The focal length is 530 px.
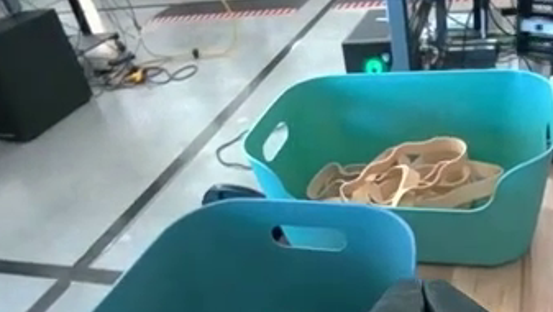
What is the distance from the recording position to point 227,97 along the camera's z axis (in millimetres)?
3358

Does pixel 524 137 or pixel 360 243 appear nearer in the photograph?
pixel 360 243

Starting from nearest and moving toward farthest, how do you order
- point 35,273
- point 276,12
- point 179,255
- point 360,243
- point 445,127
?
point 360,243 < point 179,255 < point 445,127 < point 35,273 < point 276,12

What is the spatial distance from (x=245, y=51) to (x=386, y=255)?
379.7 cm

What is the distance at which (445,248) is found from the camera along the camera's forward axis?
442mm

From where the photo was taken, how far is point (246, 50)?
4.059 metres

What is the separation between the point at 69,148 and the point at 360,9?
2518 mm

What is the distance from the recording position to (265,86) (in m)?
3.410

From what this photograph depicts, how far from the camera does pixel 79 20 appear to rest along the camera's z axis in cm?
479.5

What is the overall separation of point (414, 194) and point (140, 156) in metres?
2.527

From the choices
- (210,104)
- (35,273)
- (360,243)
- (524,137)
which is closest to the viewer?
(360,243)

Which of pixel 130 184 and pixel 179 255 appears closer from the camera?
pixel 179 255

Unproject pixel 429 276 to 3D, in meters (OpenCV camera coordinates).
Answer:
(0.136, 0.108, 0.456)

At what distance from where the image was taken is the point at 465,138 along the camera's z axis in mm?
554

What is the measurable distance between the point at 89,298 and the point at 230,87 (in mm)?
1841

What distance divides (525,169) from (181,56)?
3.980 metres

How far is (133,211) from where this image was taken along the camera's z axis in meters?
2.421

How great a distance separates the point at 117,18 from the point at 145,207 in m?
3.253

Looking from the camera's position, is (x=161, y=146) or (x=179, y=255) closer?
(x=179, y=255)

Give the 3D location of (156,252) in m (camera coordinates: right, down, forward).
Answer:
(-0.082, 0.068, 0.390)

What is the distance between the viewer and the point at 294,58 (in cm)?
376.0

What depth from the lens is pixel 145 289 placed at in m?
0.378

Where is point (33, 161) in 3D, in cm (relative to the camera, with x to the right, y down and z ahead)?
(-126.0, 4.3, 309.6)
